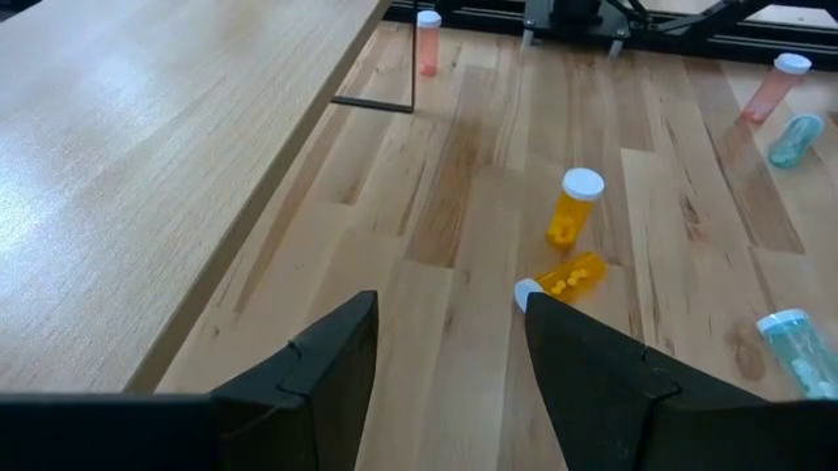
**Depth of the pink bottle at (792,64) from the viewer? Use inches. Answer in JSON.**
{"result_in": 15.6}

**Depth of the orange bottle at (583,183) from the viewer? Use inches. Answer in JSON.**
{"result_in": 11.3}

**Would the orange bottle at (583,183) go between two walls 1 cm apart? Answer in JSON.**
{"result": false}

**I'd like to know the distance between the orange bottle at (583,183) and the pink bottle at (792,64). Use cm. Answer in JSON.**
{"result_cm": 29.2}

